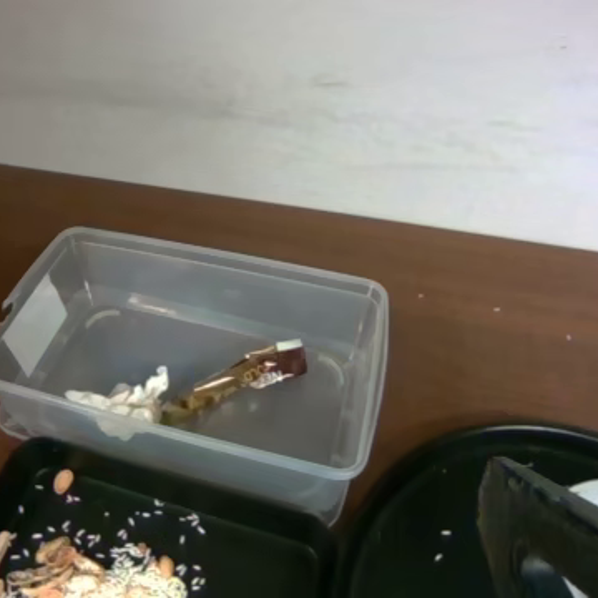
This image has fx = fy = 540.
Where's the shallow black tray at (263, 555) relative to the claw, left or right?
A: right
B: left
A
